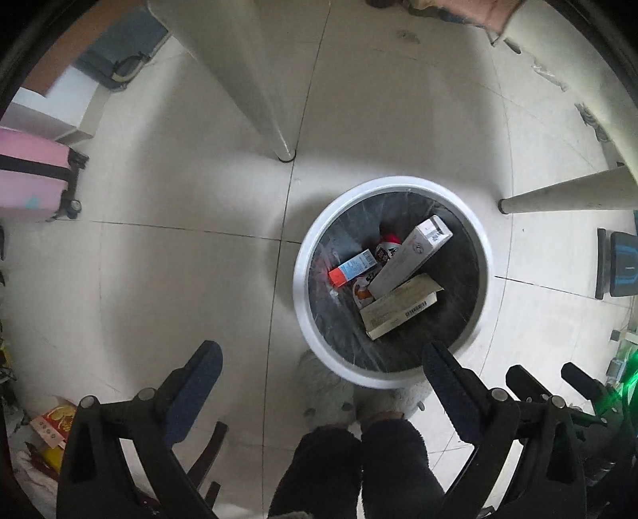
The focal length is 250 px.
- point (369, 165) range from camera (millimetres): 495
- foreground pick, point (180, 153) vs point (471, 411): point (471, 411)
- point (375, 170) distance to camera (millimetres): 496
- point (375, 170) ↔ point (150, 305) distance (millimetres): 641
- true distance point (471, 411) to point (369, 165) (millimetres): 518
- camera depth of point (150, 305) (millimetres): 525
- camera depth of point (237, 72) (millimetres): 173
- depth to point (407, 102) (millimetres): 476
